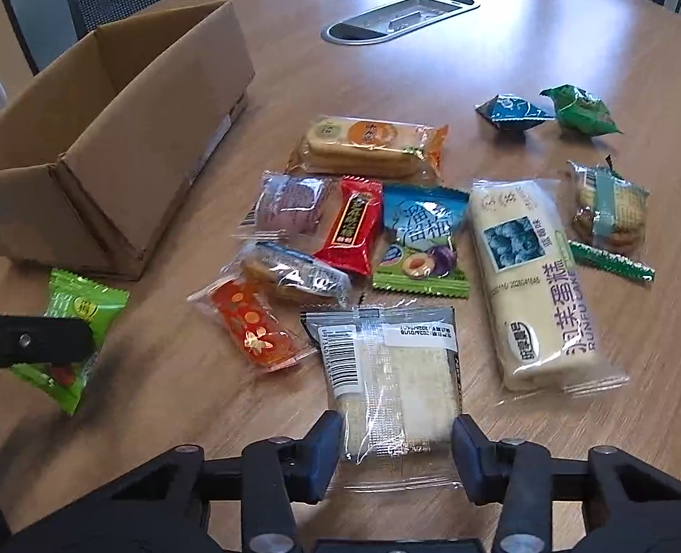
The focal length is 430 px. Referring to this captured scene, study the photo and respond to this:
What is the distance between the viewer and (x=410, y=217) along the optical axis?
23.1cm

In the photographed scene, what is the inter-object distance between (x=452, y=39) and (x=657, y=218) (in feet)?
0.98

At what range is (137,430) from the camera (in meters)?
0.19

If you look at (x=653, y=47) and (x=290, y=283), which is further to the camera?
(x=653, y=47)

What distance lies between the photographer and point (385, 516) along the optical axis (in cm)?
15.8

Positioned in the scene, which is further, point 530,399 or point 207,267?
point 207,267

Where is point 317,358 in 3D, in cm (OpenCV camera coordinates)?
(-1.2, 4.0, 20.6)

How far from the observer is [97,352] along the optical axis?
0.18m

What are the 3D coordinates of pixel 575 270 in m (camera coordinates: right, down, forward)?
(0.111, -0.005, 0.182)

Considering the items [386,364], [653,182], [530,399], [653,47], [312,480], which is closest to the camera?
[312,480]

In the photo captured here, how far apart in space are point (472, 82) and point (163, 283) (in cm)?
30.6

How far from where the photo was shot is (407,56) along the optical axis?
0.39m

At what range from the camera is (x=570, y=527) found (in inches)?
5.29

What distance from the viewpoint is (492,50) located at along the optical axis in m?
0.39

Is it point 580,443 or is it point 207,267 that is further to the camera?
point 207,267

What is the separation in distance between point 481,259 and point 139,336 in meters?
0.19

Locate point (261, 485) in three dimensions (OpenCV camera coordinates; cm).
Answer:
(-1.6, 3.9, 7.4)

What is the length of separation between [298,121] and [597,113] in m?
0.24

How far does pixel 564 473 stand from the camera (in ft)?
0.26

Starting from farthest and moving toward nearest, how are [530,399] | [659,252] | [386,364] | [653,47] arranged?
[653,47], [659,252], [530,399], [386,364]

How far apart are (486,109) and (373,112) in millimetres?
90

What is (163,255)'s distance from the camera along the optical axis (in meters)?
0.26

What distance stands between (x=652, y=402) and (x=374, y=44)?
1.372 ft
